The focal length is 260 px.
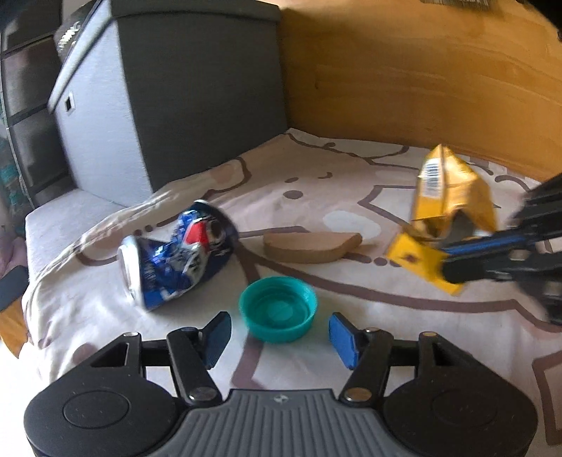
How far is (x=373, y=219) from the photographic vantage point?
0.863ft

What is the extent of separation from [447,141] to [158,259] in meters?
0.490

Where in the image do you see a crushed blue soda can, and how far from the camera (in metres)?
(179, 259), 0.180 metres

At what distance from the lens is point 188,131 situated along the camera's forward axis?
339 mm

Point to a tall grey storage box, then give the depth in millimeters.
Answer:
[197, 105], 333 millimeters

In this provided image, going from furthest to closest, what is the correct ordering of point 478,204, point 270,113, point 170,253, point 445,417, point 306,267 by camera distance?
point 270,113 → point 306,267 → point 170,253 → point 478,204 → point 445,417

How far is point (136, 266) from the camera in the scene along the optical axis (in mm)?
161

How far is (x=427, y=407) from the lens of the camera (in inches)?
1.95

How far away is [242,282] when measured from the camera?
20.6 centimetres

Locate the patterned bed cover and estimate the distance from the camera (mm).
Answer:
(397, 312), 165 mm

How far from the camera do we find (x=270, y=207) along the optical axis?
0.995ft

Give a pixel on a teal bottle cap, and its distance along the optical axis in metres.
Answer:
[277,308], 0.172 metres

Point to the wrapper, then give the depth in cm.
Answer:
(446, 210), 12.5 cm

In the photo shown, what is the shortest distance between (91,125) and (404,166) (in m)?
0.575

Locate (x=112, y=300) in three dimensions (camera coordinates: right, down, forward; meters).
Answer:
(-0.149, 0.039, 0.197)

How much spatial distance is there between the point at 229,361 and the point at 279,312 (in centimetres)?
4.6

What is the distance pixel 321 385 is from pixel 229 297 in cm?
9.6

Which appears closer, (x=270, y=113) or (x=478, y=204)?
(x=478, y=204)

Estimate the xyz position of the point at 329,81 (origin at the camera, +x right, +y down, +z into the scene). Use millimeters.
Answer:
(99, -349, 433)

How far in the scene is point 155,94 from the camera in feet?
0.898

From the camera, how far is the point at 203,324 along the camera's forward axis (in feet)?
0.572

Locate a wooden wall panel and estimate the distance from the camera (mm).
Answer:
(421, 88), 346 mm

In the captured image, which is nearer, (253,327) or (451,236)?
(451,236)
